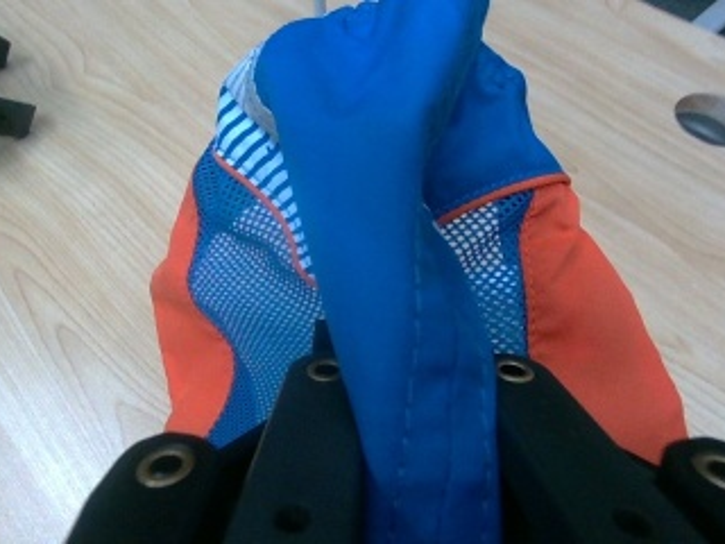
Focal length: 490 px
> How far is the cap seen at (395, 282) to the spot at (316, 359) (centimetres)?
roughly 2 centimeters
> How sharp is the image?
The image is a little soft and grainy, without crisp fine detail.
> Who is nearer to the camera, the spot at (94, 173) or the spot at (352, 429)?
the spot at (352, 429)
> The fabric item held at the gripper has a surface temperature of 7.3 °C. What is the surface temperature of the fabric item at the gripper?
7.3 °C
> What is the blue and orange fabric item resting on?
It is resting on a light wood-grain surface.
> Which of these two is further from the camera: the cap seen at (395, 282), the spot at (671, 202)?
the spot at (671, 202)
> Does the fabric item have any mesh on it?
Yes, it has mesh panels.
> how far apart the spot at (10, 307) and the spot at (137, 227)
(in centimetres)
roughly 8 centimeters
